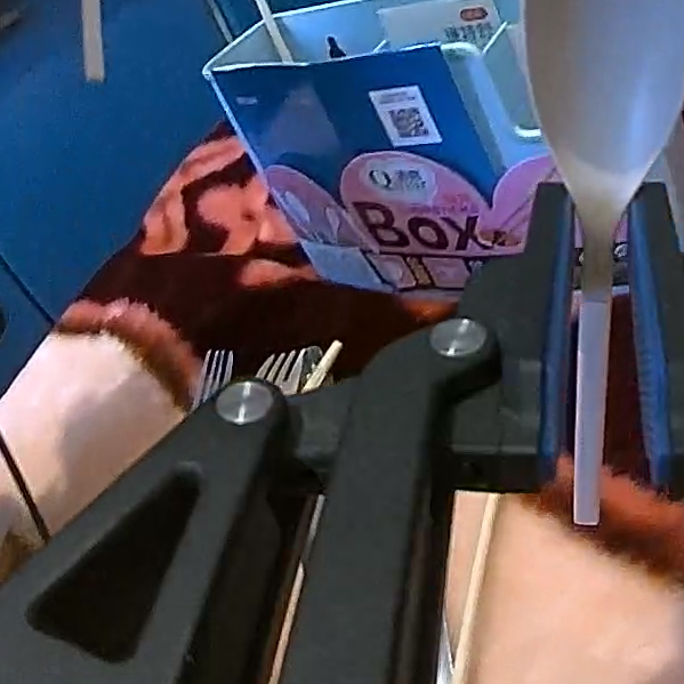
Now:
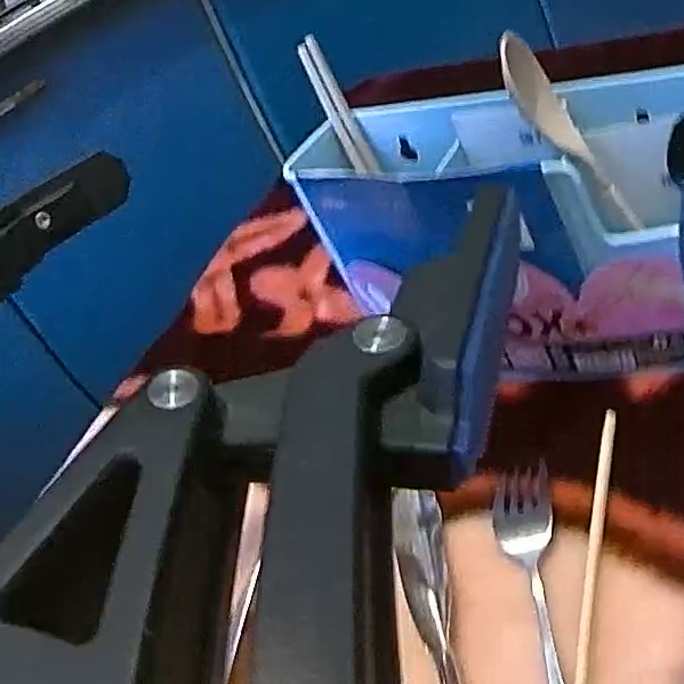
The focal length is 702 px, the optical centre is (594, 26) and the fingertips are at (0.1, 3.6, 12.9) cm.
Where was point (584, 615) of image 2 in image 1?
[477, 562]
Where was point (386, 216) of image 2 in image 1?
[294, 111]
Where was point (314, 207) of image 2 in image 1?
[230, 104]
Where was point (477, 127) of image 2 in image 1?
[405, 22]
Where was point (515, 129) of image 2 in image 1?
[442, 24]
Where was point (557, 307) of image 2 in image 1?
[471, 213]
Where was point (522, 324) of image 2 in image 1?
[436, 232]
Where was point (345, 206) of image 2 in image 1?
[256, 102]
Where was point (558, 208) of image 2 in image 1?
[463, 95]
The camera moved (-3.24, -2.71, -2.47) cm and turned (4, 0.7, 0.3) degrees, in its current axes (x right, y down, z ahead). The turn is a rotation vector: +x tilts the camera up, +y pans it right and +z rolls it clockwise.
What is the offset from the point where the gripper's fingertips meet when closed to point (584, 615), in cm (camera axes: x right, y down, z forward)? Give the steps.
Match in image 1: (477, 562)
Lens distortion: too large to triangulate
Estimated depth ~ 17.6 cm
Right of the camera ~ -0.3 cm
Down from the camera ~ 20.1 cm
Offset = (right, down, depth) - fingertips = (-0.3, 20.1, 17.6) - (0.1, 3.6, 12.9) = (-0.4, 16.5, 4.7) cm
Would closing now pinch that exact spot? no
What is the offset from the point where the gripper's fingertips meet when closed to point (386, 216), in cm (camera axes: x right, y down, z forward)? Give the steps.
Match in image 1: (294, 111)
Lens distortion: too large to triangulate
Estimated depth ~ 26.8 cm
Right of the camera ~ -8.4 cm
Down from the camera ~ 7.7 cm
Offset = (right, down, depth) - fingertips = (-8.4, 7.7, 26.8) - (0.1, 3.6, 12.9) = (-8.5, 4.1, 13.9) cm
Would closing now pinch that exact spot? no
